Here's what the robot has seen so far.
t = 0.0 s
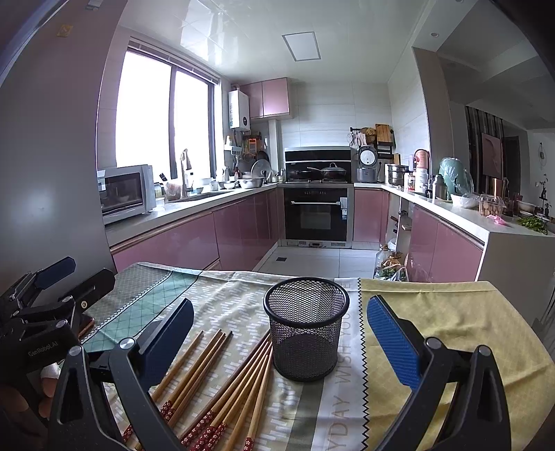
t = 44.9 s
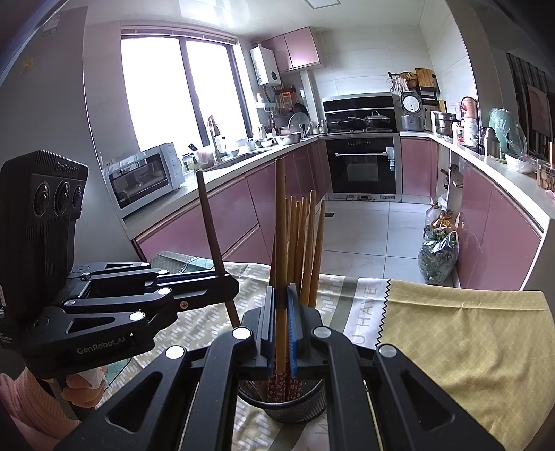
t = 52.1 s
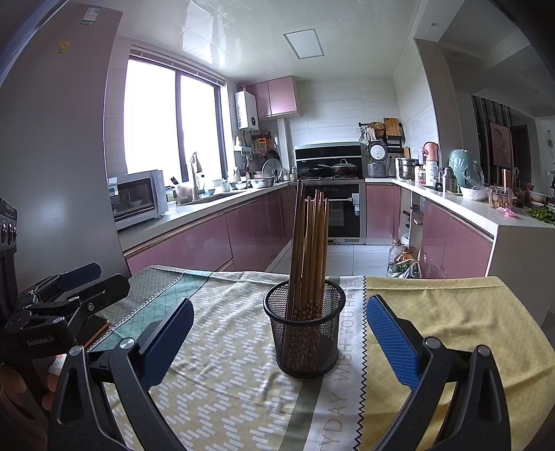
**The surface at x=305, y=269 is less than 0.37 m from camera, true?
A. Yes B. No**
A. Yes

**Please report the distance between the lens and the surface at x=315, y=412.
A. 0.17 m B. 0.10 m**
A. 0.17 m

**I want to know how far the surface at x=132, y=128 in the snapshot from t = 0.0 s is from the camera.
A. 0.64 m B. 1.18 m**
B. 1.18 m

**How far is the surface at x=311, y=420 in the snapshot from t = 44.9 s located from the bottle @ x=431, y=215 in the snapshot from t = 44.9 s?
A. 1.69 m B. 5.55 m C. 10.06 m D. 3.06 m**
A. 1.69 m

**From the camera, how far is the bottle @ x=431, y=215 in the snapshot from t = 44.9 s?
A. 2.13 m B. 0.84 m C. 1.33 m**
C. 1.33 m

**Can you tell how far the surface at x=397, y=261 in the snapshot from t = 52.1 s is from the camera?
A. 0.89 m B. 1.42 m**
B. 1.42 m

